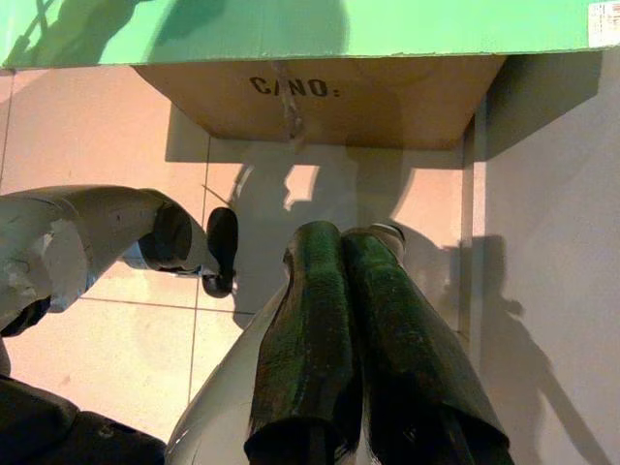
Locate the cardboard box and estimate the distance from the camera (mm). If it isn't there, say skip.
column 329, row 103, 504 millimetres
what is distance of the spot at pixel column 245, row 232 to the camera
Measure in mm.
718 millimetres
